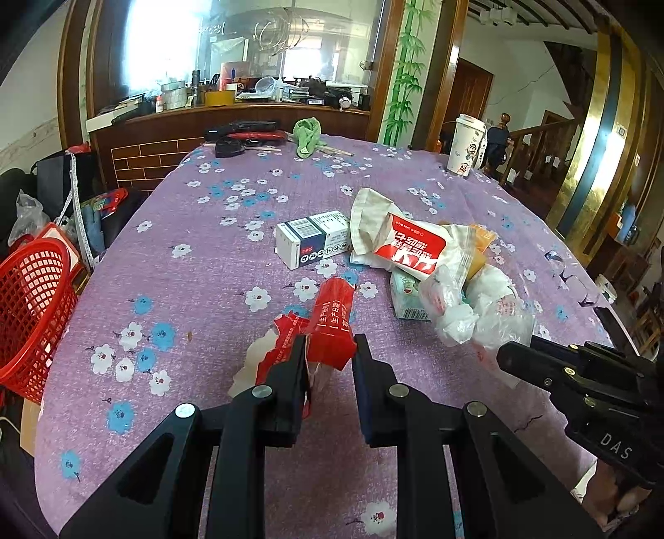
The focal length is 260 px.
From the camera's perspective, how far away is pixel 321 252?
0.26 meters

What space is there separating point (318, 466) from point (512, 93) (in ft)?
17.86

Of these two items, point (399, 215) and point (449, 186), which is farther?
point (449, 186)

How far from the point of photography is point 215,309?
7.83 inches

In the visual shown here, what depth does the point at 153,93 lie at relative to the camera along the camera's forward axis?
621 millimetres

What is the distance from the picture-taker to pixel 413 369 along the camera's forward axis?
0.18 meters

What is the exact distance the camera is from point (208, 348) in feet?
0.56

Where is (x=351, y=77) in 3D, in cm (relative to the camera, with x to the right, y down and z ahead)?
(8.3, -79.8, 79.5)

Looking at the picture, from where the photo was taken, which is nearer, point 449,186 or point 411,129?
point 449,186

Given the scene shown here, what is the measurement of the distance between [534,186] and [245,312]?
11.212 feet

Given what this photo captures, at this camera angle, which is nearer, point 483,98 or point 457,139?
point 457,139

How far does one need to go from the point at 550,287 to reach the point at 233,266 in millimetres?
452

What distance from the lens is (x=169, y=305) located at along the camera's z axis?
191 millimetres

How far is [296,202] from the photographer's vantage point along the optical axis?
352 millimetres

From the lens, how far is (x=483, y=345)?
0.13 metres

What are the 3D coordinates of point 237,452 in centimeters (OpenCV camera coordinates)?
(-2.4, 4.6, 5.1)

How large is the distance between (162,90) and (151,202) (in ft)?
2.42

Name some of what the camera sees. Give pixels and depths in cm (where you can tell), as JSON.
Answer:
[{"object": "torn red wrapper", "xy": [328, 328], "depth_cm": 11.1}, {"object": "purple flowered tablecloth", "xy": [199, 270], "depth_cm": 22.8}, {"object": "red mesh basket", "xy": [29, 315]}]
